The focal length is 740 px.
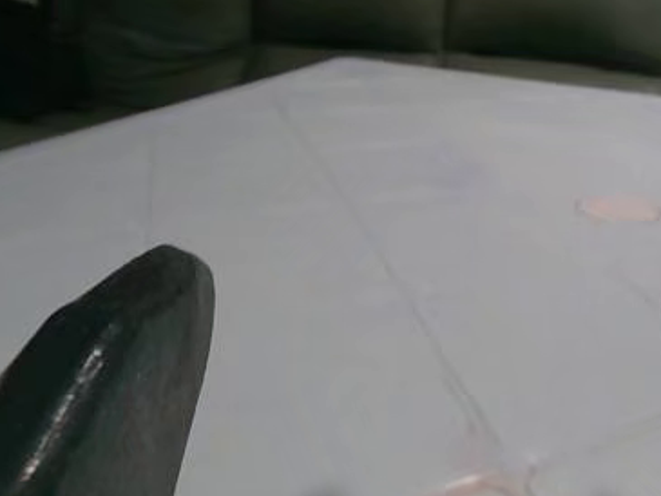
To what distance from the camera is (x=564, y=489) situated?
0.691ft

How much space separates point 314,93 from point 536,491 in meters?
0.565

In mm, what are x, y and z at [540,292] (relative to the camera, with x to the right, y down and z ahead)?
(96, 21, 329)

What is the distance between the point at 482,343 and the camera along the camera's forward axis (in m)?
0.288

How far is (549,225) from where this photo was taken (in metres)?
0.408

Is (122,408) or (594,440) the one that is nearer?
(122,408)

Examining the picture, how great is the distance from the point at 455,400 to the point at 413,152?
0.311 m

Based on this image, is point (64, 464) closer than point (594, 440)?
Yes

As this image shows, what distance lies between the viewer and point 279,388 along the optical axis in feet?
0.849

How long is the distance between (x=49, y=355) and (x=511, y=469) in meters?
0.179

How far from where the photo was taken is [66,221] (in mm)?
397

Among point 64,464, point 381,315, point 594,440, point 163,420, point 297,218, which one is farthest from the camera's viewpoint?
point 297,218

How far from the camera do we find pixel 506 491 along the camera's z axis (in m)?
0.210

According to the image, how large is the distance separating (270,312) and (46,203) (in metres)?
0.182

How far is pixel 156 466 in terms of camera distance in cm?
8.1

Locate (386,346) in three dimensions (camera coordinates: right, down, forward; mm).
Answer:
(22, 39, 285)

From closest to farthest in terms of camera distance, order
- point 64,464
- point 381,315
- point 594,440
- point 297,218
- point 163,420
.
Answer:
1. point 64,464
2. point 163,420
3. point 594,440
4. point 381,315
5. point 297,218

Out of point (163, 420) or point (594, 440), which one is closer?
point (163, 420)

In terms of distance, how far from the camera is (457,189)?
465 millimetres

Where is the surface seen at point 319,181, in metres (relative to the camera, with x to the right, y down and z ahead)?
(-0.006, -0.041, 0.469)

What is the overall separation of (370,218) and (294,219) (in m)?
0.043

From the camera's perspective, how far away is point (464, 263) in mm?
358
